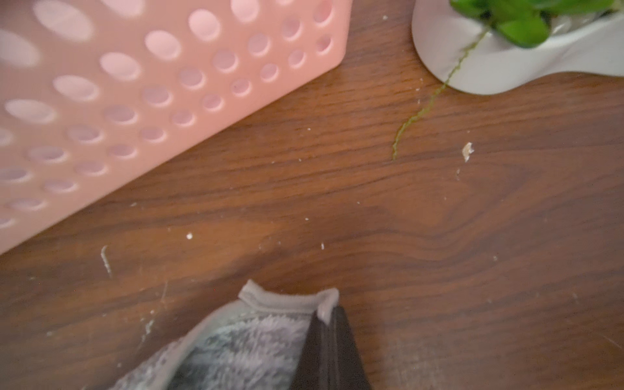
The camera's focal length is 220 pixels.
In this image, the depth of the pink basket at (169,84) is roughly 83 mm.
The point at (429,72) sits 134 mm from the camera.
The 3D distance between the pink basket at (169,84) and the point at (429,72) comes to 138 mm.
